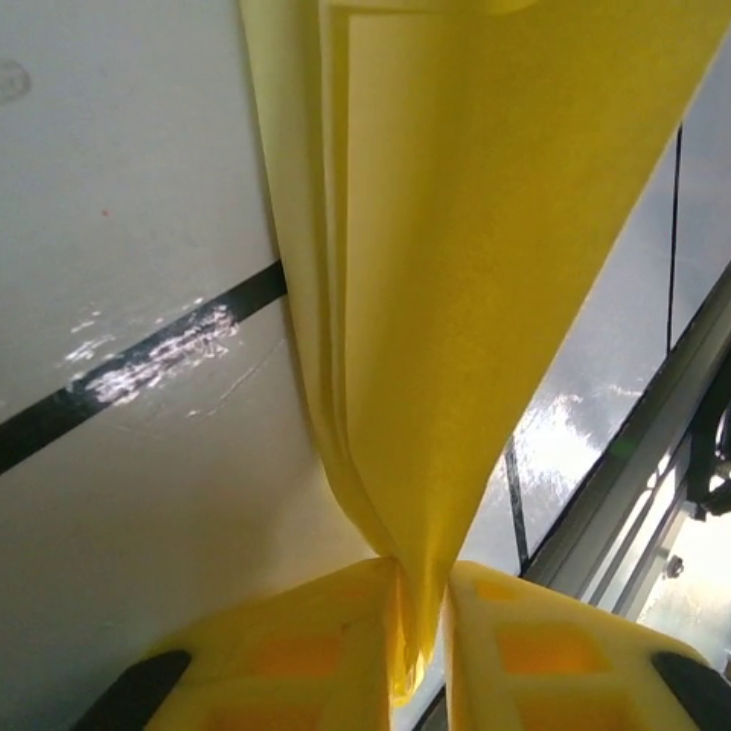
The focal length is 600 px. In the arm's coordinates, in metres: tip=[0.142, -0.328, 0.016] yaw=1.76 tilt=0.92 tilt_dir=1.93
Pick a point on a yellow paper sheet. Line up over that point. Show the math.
Yellow paper sheet: pixel (462, 148)
Going straight down, the gripper lands at: (376, 568)
Error right in the picture ≈ 0.003 m
Error up in the picture ≈ 0.065 m
Picture right, in the arm's axes = (cos(yaw), sin(yaw)) = (cos(1.76), sin(1.76)) = (-0.188, 0.982)
Picture up, in the arm's axes = (-sin(yaw), cos(yaw)) = (-0.982, -0.188)
Move = error right * picture right + error up * picture up = 0.003 * (-0.188, 0.982) + 0.065 * (-0.982, -0.188) = (-0.064, -0.009) m
Goal = tip + move = (0.142, -0.328) + (-0.064, -0.009) = (0.078, -0.337) m
Length of the move = sqrt((-0.064)^2 + (-0.009)^2) = 0.065 m
Lined up to begin with (within 0.02 m)? 0.065 >= 0.02, so no
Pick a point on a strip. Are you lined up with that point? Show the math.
Strip: pixel (116, 381)
Going straight down, the gripper lands at: (376, 568)
Error right in the picture ≈ -0.036 m
Error up in the picture ≈ 0.044 m
Picture right, in the arm's axes = (cos(yaw), sin(yaw)) = (cos(1.76), sin(1.76)) = (-0.188, 0.982)
Picture up, in the arm's axes = (-sin(yaw), cos(yaw)) = (-0.982, -0.188)
Move = error right * picture right + error up * picture up = -0.036 * (-0.188, 0.982) + 0.044 * (-0.982, -0.188) = (-0.036, -0.044) m
Goal = tip + move = (0.142, -0.328) + (-0.036, -0.044) = (0.106, -0.372) m
Length of the move = sqrt((-0.036)^2 + (-0.044)^2) = 0.057 m
Lined up (within 0.02 m)? 0.057 >= 0.02, so no
